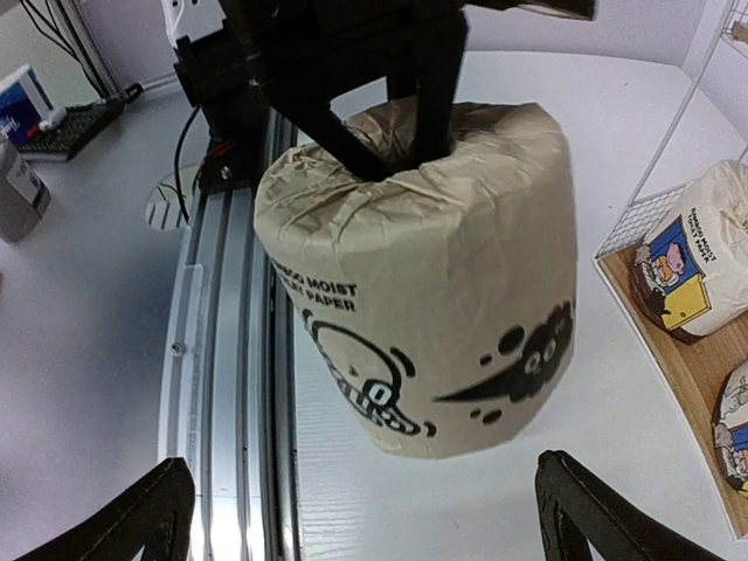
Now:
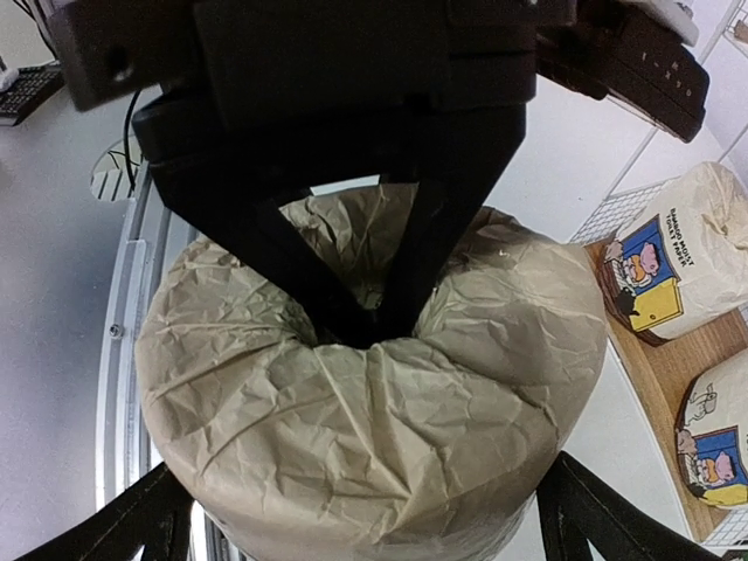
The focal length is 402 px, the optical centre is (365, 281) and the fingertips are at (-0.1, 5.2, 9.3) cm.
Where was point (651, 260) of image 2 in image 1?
[677, 259]
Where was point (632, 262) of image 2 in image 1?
[660, 263]
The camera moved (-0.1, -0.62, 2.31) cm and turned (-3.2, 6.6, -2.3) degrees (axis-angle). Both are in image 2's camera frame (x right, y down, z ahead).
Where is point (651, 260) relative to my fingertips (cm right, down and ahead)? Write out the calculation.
In image 1: (677, 259)
Lens distortion: too large to triangulate
Estimated depth ≈ 23.5 cm
Right of the camera ≈ 20.2 cm
Down from the camera ≈ -1.5 cm
Offset = (right, down, depth) - fingertips = (20.2, -1.5, 23.5) - (-0.1, 5.2, 9.3) = (20.3, -6.7, 14.2) cm
Between the fingers? no
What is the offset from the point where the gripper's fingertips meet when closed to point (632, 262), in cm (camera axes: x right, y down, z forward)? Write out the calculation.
In image 1: (660, 263)
Lens distortion: too large to triangulate
Estimated depth ≈ 25.5 cm
Right of the camera ≈ 20.0 cm
Down from the camera ≈ -1.4 cm
Offset = (right, down, depth) - fingertips = (20.0, -1.4, 25.5) - (-0.1, 5.2, 9.3) = (20.1, -6.6, 16.2) cm
Between the fingers? no
